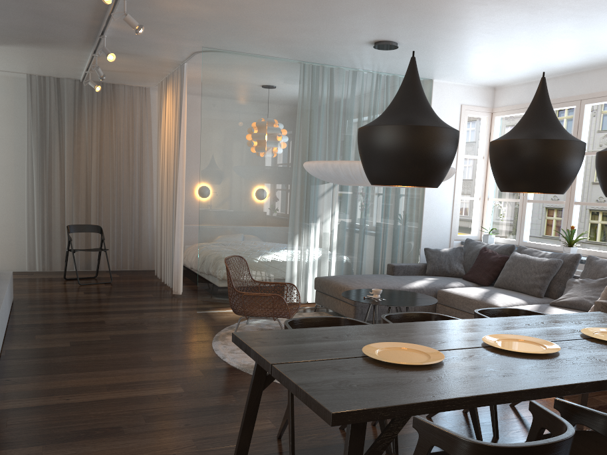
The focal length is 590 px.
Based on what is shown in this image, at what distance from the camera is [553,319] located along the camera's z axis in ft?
11.5

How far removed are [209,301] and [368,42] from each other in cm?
313

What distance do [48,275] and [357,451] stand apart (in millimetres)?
7533

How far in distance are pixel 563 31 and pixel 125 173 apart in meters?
6.17

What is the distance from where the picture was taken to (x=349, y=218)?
7048 millimetres

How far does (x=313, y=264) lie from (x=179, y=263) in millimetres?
1629

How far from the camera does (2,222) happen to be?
849cm

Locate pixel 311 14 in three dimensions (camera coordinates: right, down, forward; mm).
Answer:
(63, -1717, 4920)

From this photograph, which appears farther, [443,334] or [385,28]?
[385,28]

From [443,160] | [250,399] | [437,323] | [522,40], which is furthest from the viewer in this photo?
[522,40]

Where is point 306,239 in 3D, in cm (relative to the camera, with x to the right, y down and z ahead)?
(3, 14, 684)

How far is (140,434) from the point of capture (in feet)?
10.4

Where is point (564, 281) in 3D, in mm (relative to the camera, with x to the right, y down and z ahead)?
(2557, 530, 5760)

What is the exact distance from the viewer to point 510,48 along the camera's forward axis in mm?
5749

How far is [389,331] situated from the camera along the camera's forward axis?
9.84ft

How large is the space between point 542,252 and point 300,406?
3678mm

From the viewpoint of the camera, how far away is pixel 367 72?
6998mm

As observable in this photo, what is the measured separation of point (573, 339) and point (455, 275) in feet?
12.8

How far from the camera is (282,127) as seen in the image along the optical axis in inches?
261

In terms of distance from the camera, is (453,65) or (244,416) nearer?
(244,416)

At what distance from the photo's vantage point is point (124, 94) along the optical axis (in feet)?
28.7

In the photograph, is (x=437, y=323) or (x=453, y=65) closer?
(x=437, y=323)

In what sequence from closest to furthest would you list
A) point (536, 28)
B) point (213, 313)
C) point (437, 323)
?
point (437, 323), point (536, 28), point (213, 313)
